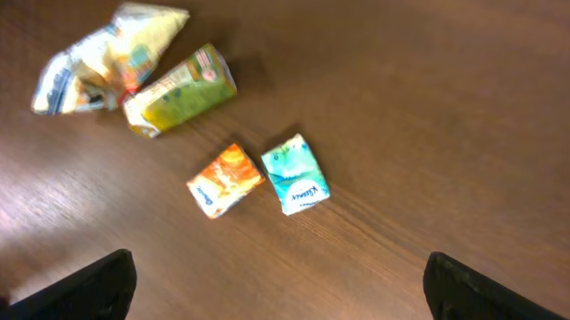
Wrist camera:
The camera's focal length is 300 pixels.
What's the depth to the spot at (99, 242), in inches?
14.7 inches
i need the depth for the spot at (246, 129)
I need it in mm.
370 millimetres
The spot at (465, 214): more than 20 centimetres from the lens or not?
yes
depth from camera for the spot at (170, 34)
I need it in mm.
369 millimetres
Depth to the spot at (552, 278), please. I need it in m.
0.288 metres
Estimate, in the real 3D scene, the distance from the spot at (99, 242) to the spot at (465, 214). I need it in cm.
42.8 centimetres
